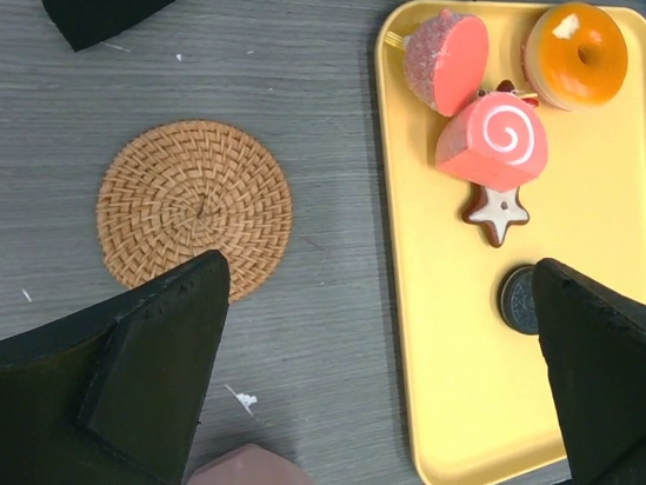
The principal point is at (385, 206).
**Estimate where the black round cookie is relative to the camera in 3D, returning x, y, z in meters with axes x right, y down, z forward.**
0.084, 0.063, 0.329

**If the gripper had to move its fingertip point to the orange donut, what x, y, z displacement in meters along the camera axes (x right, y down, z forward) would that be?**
0.119, -0.114, 0.162

